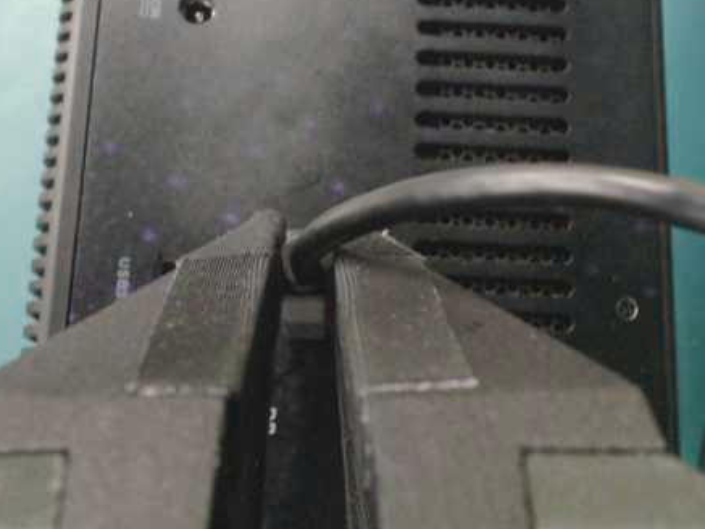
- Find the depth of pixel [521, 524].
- That's 7.6cm.
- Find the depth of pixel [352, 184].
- That's 19.6cm.
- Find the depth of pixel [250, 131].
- That's 19.6cm.
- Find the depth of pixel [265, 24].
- That's 19.9cm.
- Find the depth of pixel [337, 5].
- That's 20.1cm.
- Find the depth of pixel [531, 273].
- That's 19.6cm.
